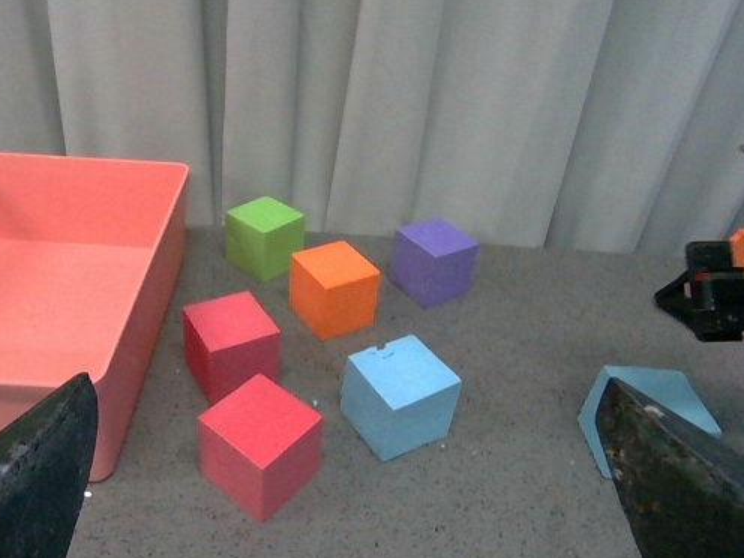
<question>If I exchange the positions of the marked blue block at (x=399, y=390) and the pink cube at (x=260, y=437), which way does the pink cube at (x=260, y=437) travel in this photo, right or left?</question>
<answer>Right</answer>
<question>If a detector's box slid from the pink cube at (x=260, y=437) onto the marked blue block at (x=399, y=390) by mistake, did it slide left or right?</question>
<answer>Right</answer>
